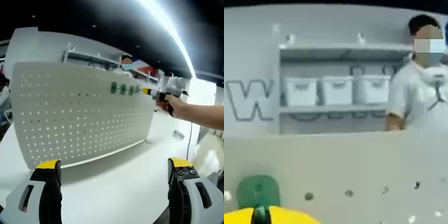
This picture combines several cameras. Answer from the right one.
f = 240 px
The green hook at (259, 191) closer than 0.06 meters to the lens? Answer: no
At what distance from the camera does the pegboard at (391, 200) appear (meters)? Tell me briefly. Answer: The range from the camera to the pegboard at (391, 200) is 0.154 meters.
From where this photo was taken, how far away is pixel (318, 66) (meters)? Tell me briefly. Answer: Pixel (318, 66) appears at a camera distance of 2.616 meters.
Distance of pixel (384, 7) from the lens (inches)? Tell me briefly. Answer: From where the picture was taken, pixel (384, 7) is about 116.8 inches away.
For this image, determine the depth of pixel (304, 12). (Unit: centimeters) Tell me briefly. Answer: Measured from the camera, pixel (304, 12) is 270.2 centimeters away.
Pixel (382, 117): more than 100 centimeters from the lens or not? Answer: yes
